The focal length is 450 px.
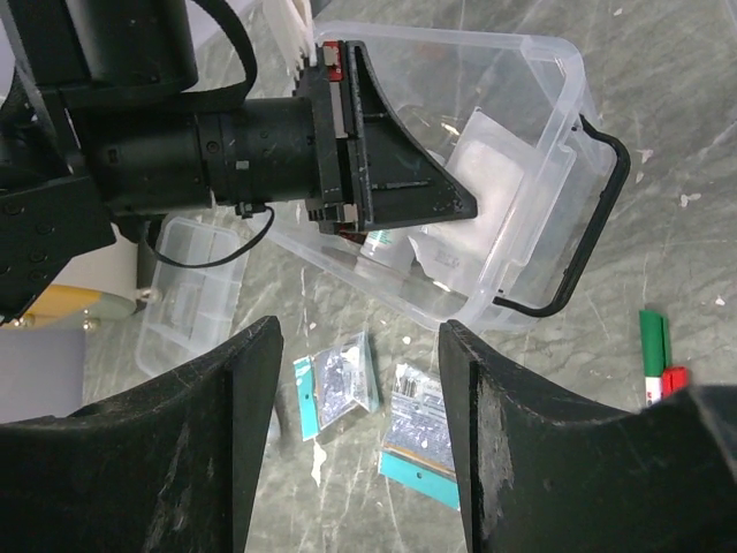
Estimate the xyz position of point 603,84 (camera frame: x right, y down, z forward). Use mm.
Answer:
(167, -139, 330)

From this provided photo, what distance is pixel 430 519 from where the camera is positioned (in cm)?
35.7

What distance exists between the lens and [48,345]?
726 mm

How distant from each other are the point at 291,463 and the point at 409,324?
19.1 centimetres

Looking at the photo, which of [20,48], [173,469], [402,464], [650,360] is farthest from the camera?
[402,464]

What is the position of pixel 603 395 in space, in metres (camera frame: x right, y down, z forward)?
(0.151, 0.082, 0.300)

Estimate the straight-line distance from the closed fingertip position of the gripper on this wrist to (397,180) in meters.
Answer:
0.127

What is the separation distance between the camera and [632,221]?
0.306 metres

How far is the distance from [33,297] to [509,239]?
22.4 cm

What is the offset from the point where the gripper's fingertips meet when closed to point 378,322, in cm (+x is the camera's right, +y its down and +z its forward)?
(0.4, 2.8, 26.5)

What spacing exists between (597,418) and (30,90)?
0.232 m

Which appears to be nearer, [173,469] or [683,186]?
[173,469]

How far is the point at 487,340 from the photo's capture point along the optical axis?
35.1cm

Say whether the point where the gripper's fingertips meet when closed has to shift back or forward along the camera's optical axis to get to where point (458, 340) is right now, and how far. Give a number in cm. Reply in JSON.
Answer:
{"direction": "back", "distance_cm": 3.1}

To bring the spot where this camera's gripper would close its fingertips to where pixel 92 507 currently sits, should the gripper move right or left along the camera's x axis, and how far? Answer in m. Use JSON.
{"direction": "left", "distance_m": 0.032}

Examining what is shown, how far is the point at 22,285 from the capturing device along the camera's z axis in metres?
0.190

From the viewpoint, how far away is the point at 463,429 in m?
0.109

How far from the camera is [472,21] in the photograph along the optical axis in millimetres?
404

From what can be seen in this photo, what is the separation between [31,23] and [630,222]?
0.337 m

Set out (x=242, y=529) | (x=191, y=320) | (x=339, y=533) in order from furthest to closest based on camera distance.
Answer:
(x=191, y=320) → (x=339, y=533) → (x=242, y=529)

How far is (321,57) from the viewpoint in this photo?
222 mm

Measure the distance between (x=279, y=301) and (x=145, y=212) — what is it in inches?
10.63

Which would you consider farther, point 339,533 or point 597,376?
point 339,533

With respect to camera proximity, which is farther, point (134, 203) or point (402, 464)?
point (402, 464)

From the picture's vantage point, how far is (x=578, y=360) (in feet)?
1.024

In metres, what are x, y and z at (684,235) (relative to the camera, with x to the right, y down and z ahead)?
(0.197, -0.024, 0.287)

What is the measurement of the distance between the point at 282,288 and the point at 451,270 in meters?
0.247
